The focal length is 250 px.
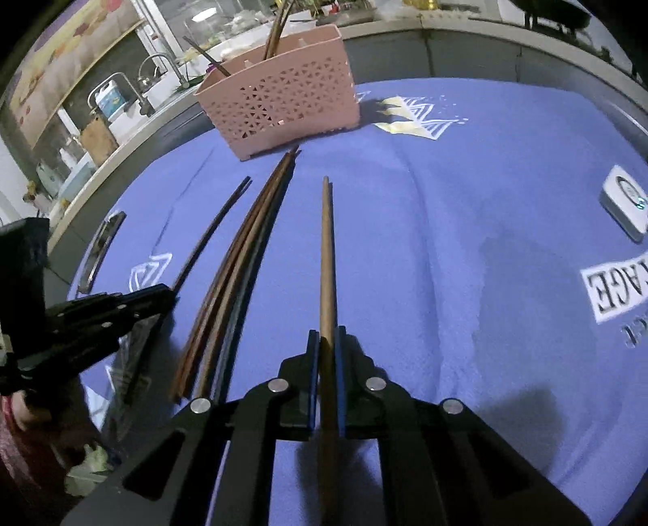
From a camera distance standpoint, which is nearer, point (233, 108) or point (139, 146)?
point (233, 108)

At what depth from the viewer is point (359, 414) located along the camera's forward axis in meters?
0.068

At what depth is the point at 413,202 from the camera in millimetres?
156

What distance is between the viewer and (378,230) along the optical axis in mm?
153

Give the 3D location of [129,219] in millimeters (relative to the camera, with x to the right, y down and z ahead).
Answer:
(-347, -100, 327)

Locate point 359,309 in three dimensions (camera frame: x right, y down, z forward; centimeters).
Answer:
(1.7, 1.8, 13.2)

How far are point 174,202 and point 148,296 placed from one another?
174mm

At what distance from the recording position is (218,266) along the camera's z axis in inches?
7.23

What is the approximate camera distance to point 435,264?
0.130 m

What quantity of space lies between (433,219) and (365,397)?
0.383 feet

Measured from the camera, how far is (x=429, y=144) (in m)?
0.184

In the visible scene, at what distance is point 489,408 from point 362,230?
0.128 meters

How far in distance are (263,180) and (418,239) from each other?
0.159m

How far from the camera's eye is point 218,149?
0.323 metres

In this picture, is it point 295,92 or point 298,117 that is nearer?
point 295,92

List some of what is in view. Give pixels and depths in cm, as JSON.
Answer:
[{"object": "lighter tan chopstick", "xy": [326, 251], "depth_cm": 15.2}]

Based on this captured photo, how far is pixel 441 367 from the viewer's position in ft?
0.343

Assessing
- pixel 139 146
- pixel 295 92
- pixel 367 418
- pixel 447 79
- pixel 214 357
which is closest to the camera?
pixel 367 418
